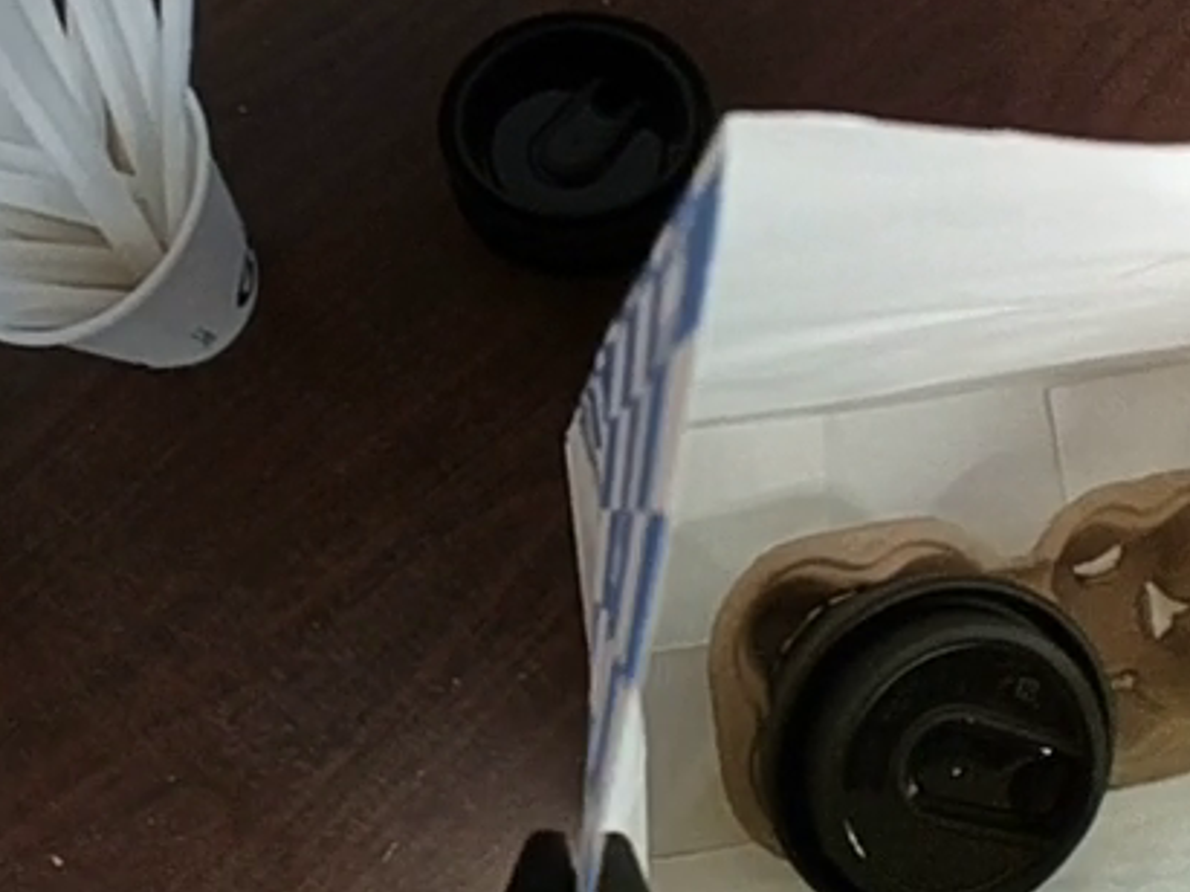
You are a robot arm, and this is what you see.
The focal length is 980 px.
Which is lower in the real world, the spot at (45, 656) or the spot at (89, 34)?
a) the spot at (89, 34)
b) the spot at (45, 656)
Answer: b
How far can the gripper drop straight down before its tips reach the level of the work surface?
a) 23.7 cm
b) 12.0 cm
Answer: a
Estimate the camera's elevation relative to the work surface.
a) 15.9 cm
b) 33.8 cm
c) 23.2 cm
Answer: b
